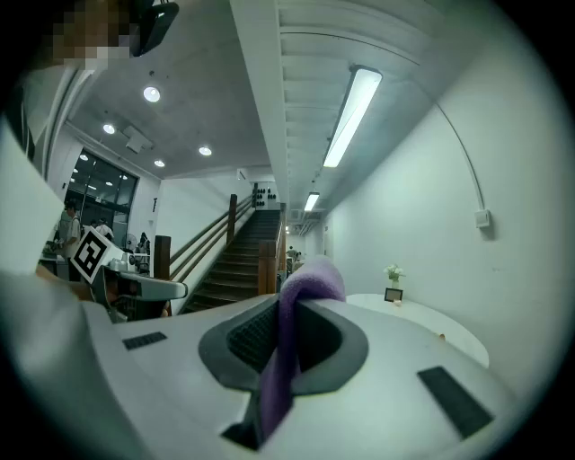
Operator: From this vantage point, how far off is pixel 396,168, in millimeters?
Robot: 1069mm.
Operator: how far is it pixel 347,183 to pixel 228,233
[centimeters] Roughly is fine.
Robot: 305cm.
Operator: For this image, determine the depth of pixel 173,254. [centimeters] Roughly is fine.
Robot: 161cm.
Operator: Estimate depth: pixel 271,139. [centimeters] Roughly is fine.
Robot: 135cm.
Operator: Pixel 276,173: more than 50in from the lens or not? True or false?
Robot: True.
